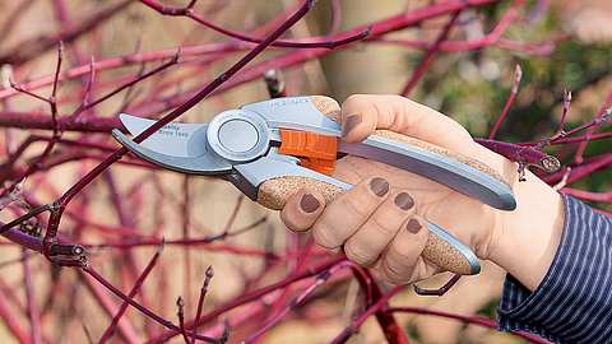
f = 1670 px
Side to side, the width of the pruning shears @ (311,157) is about 6.0 cm.
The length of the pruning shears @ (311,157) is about 21.2 cm.
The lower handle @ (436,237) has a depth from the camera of 87.1 cm.
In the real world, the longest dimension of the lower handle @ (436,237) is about 11.9 cm.
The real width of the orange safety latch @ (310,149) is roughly 1.8 cm.
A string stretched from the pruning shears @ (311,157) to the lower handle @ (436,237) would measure 8.0 cm.
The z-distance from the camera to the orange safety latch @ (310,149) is 88.4 cm.
